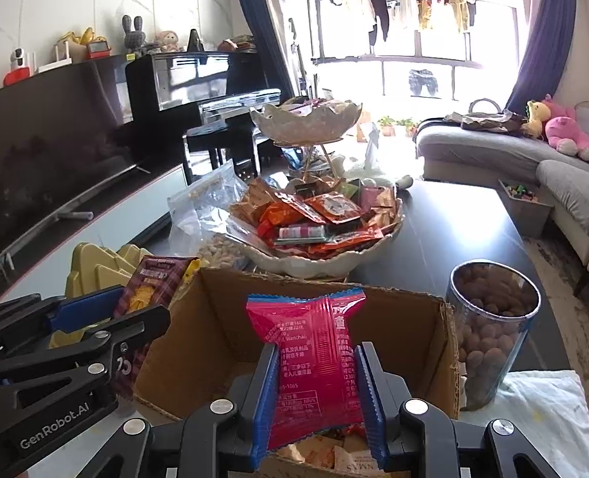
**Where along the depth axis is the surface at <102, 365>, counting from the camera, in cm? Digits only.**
8.8

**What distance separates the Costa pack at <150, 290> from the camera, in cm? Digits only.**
16.5

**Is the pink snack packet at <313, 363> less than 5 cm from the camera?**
nope

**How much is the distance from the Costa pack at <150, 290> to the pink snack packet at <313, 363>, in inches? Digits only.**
4.4

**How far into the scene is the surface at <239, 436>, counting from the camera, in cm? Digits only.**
6.5

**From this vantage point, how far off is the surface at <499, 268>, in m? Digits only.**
0.259

